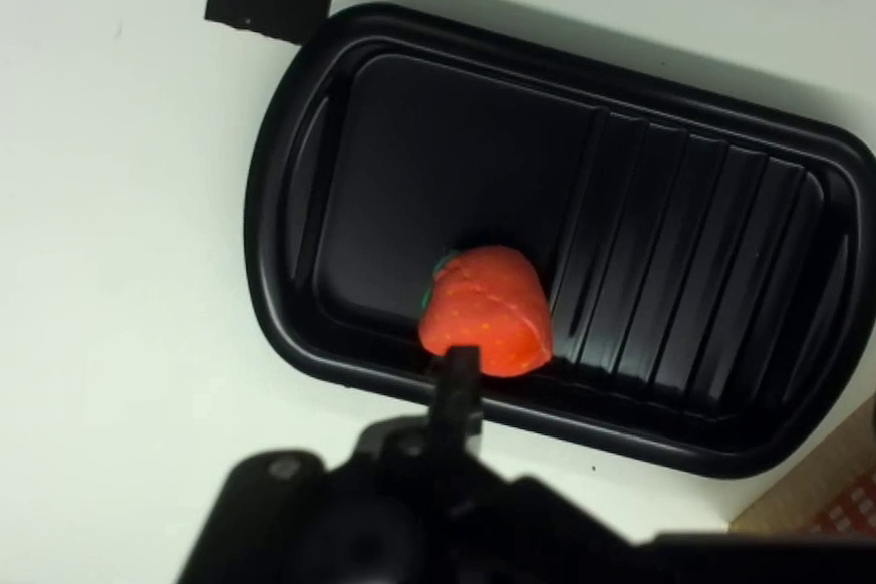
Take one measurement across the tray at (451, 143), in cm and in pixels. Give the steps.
True span ≈ 26.2 cm
Edges: (250, 163), (870, 334)
Span in the image = √((870 - 250)² + (334 - 163)²) = 643 px
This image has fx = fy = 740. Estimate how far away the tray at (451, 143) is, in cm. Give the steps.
Distance from the camera = focal length · true span / span in the image = 740 · 26.2 / 643 = 30.2 cm
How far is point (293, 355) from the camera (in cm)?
31.2
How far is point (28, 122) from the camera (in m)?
0.32
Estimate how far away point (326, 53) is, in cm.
28.3
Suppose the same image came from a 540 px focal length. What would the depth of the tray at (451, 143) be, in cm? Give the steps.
Distance from the camera = focal length · true span / span in the image = 540 · 26.2 / 643 = 22.0 cm
